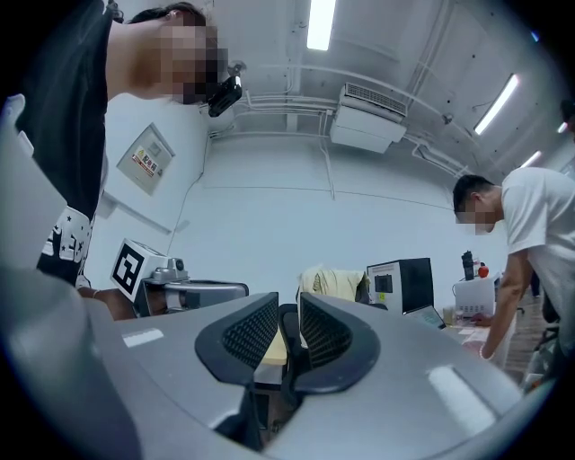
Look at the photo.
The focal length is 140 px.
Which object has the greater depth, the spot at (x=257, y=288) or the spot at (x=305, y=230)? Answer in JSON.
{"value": "spot at (x=305, y=230)"}

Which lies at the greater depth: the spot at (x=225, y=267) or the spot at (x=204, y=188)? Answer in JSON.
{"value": "spot at (x=204, y=188)"}

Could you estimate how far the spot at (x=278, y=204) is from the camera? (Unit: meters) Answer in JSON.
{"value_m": 1.48}

